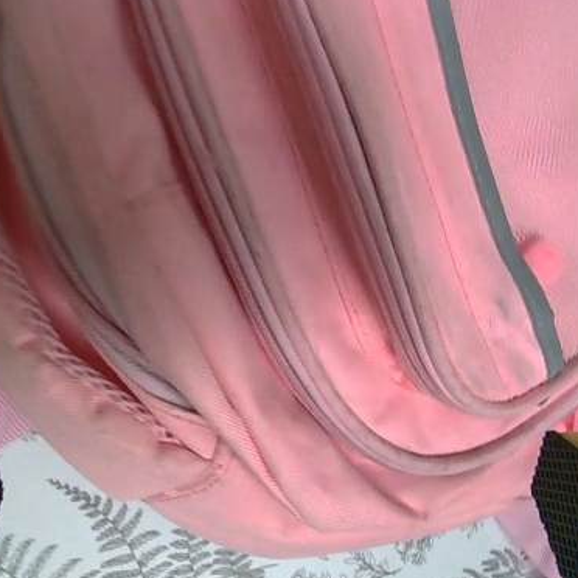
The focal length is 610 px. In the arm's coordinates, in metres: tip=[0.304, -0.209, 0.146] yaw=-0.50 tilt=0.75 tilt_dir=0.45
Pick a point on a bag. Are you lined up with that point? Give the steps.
Bag: at (325, 201)
Going straight down, the gripper lands at: (132, 409)
Gap right in the image ≈ 0.038 m
Gap up in the image ≈ 0.052 m
Image right, in the arm's axes = (cos(yaw), sin(yaw)) = (cos(-0.50), sin(-0.50)) = (0.878, -0.479)
Image up, in the arm's axes = (-sin(yaw), cos(yaw)) = (0.479, 0.878)
Move = gap right · image right + gap up · image up = 0.038 · (0.878, -0.479) + 0.052 · (0.479, 0.878) = (0.058, 0.027) m
Goal = tip + move = (0.304, -0.209) + (0.058, 0.027) = (0.362, -0.182) m
Distance to move = √(0.058² + 0.027²) = 0.064 m
Lined up (within 0.02 m)? 0.064 ≥ 0.02, so no
